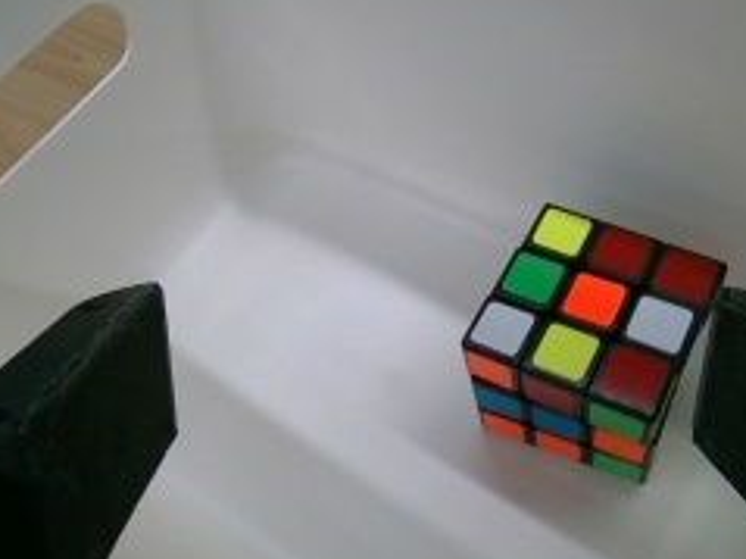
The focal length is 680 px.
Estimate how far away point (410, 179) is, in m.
0.291
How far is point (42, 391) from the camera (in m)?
0.068
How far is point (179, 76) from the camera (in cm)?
26.3
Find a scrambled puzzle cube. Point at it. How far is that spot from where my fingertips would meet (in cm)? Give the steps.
Where the fingertips would meet: at (433, 339), depth ≈ 11.2 cm
Scrambled puzzle cube: at (588, 320), depth ≈ 19.0 cm
Ahead = object depth - fingertip depth = 19.0 - 11.2 = 7.8 cm
Right of the fingertips ≈ 5.0 cm
Down from the fingertips ≈ -0.1 cm
Distance = √(ahead² + right² + down²) = √(7.8² + 5.0² + (-0.1)²) = 9.3 cm
